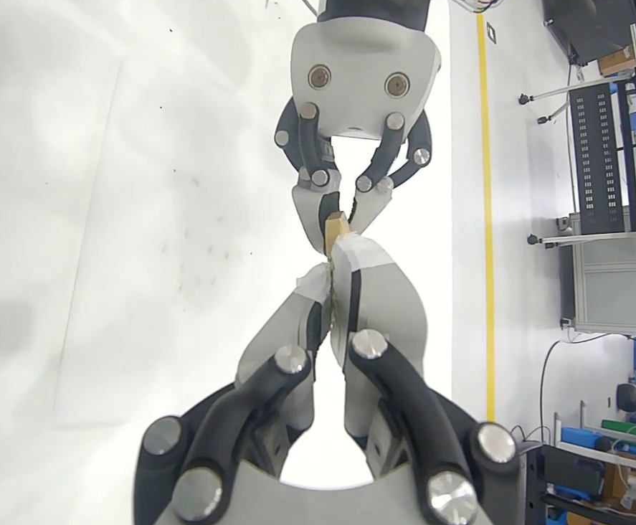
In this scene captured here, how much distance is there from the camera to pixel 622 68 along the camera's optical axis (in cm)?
440.8

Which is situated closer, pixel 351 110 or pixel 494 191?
pixel 351 110

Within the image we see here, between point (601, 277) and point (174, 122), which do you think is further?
point (601, 277)

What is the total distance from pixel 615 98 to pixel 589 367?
8.135ft

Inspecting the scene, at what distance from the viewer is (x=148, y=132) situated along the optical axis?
282 millimetres

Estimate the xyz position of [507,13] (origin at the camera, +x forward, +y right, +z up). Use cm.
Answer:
(264.9, 153.1, 200.1)

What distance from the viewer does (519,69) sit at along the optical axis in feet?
8.773

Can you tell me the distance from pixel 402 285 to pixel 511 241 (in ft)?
8.439

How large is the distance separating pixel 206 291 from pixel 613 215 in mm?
2806

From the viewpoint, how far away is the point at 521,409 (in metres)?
2.264

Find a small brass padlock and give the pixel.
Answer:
(336, 231)

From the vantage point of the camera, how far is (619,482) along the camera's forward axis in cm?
232.3

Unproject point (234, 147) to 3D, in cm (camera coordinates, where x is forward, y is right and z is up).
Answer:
(32.9, -7.9, 11.2)

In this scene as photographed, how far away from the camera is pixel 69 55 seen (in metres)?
0.248

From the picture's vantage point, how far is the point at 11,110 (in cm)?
22.5

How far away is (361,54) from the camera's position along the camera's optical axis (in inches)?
7.13

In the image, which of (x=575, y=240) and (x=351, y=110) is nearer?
(x=351, y=110)

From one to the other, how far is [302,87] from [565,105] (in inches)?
147.84
